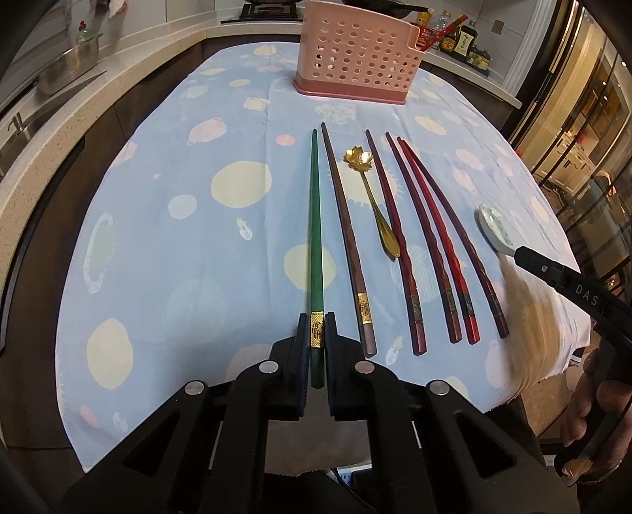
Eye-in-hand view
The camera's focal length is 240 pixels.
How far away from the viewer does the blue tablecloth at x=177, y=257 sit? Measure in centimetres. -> 14.6 centimetres
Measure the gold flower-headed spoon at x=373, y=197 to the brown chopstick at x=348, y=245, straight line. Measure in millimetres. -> 59 millimetres
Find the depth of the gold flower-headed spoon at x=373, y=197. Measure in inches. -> 7.9 inches
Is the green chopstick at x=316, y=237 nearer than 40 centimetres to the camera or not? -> Yes
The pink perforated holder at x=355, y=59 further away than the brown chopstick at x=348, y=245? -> Yes
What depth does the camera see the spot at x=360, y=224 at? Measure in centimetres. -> 18.3 centimetres
